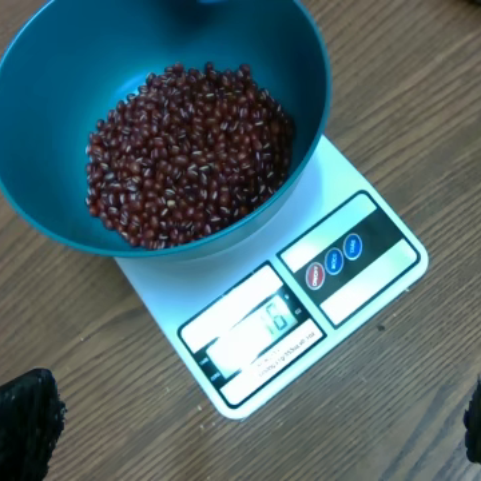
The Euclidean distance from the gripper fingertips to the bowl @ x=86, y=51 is 9 inches.
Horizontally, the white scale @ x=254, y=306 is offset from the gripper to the left.
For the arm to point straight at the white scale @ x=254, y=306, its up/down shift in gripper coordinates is 3 inches down.
